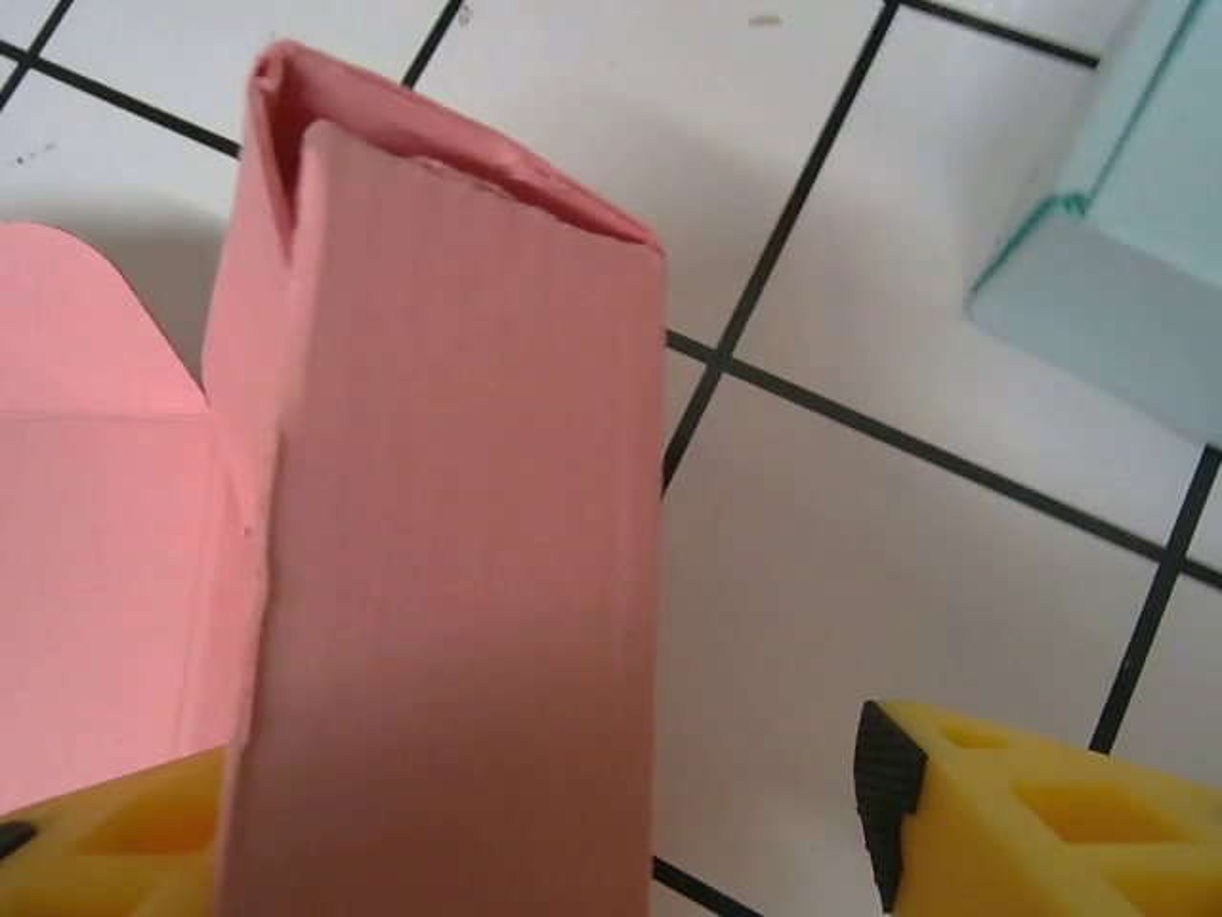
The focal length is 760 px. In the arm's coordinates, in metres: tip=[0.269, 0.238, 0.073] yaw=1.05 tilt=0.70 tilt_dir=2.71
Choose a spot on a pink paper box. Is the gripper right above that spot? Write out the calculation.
Pink paper box: pixel (384, 554)
Spot straight below the gripper: (627, 745)
Gap right in the image ≈ -0.014 m
Gap up in the image ≈ 0.018 m
Image right, in the arm's axes = (cos(yaw), sin(yaw)) = (cos(1.05), sin(1.05)) = (0.498, 0.867)
Image up, in the arm's axes = (-sin(yaw), cos(yaw)) = (-0.867, 0.498)
Move = gap right · image right + gap up · image up = -0.014 · (0.498, 0.867) + 0.018 · (-0.867, 0.498) = (-0.023, -0.003) m
Target = tip + move = (0.269, 0.238) + (-0.023, -0.003) = (0.246, 0.235) m
Length of the move = √((-0.023)² + (-0.003)²) = 0.023 m
Lined up (within 0.02 m)? 0.023 ≥ 0.02, so no
